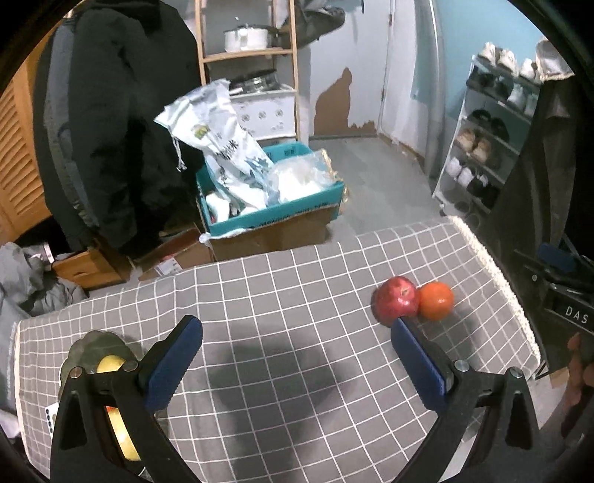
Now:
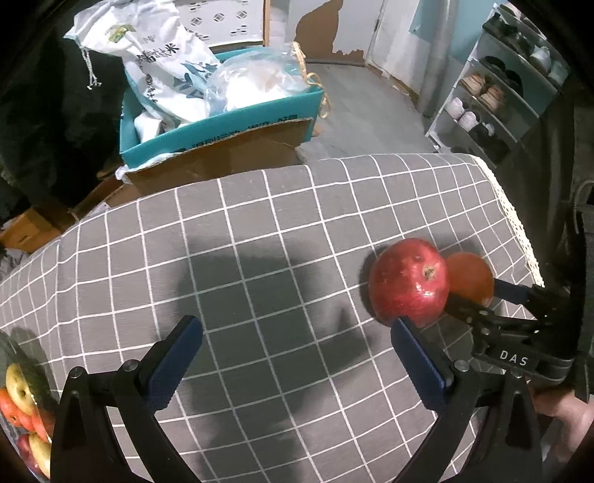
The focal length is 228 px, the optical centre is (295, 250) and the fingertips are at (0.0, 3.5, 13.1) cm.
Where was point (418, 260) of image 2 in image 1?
[397, 285]
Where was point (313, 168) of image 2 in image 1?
[341, 243]
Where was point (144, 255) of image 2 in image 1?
[248, 291]
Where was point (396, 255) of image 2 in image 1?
[386, 284]
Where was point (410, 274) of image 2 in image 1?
[393, 293]
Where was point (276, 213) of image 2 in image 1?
[323, 268]
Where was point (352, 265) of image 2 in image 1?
[365, 295]
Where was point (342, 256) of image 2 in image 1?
[359, 291]
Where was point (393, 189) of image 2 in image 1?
[389, 251]
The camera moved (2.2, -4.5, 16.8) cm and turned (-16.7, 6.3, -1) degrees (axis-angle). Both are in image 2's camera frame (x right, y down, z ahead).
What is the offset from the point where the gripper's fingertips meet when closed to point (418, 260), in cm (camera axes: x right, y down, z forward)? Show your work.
Match in image 1: (397, 285)
Lens distortion: noticeable, but triangulation still works here
Corrected for the turn = (397, 285) rotated by (16.7, -6.3, 1) degrees = (368, 219)
Shift in x = 368 - 418 = -50 px
Pixels from centre = 368 - 295 = 73 px
Depth = (focal length * move right - pixels from centre * move ahead) / shift = (228 * 2.2 - 73 * 16.8) / (-50) = (501.6 - 1226.4) / (-50) = -724.8 / (-50) = 14.5 cm
Right of the camera ≈ 8.7 cm
Down from the camera ≈ 0.7 cm
From the fingertips = (right, down, depth) - fingertips = (8.7, 0.7, 14.5) - (0.0, 3.5, 13.1) = (8.7, -2.8, 1.4) cm
Between the fingers? no
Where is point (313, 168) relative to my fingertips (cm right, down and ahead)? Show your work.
Match in image 1: (341, 243)
Lens distortion: small
Corrected for the turn = (341, 243) rotated by (16.7, -6.3, 1) degrees = (318, 175)
Shift in y = 175 - 168 = 7 px, too small to triangulate
Depth by eye ≈ 20.6 cm
Right of the camera ≈ 1.8 cm
Down from the camera ≈ -7.8 cm
From the fingertips = (right, down, depth) - fingertips = (1.8, -7.8, 20.6) - (0.0, 3.5, 13.1) = (1.8, -11.3, 7.5) cm
Between the fingers? no
